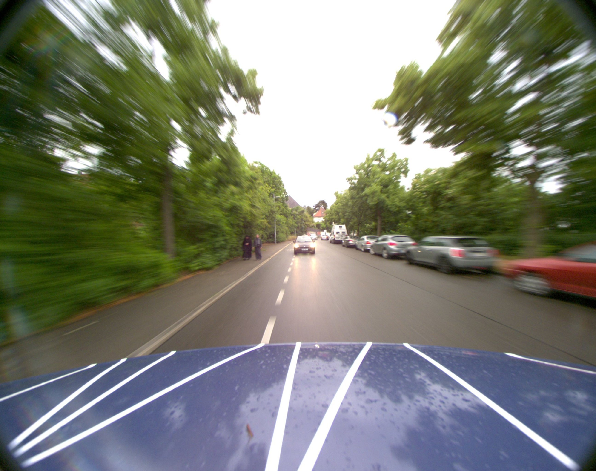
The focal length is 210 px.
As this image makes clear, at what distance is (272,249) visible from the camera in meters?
22.4

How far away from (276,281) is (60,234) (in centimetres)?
542

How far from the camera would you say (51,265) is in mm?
3582

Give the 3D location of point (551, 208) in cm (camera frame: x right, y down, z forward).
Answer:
(1421, -163, 1179)

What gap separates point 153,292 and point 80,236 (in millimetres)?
2541

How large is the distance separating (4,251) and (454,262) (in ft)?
34.1

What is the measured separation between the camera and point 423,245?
30.3 feet

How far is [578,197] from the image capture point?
31.8ft

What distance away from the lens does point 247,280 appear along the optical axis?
308 inches

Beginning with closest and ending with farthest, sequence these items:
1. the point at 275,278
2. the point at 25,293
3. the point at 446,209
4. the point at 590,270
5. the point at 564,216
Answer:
the point at 25,293, the point at 590,270, the point at 275,278, the point at 564,216, the point at 446,209

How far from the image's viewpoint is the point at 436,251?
8.18 m

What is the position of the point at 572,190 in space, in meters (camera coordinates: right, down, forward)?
(12.55, -2.16, 9.62)

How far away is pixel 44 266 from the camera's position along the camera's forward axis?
337 centimetres

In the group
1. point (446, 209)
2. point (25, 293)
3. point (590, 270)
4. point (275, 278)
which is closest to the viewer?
point (25, 293)

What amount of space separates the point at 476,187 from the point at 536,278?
5.41 metres

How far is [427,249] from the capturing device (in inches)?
345

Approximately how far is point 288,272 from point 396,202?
13.9m

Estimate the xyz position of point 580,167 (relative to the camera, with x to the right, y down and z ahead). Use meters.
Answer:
(8.04, -2.02, 5.99)

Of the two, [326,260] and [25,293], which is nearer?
[25,293]

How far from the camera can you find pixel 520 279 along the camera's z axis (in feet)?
17.3

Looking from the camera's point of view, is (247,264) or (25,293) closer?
(25,293)

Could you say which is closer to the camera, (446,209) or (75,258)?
(75,258)

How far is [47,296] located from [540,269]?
978 centimetres
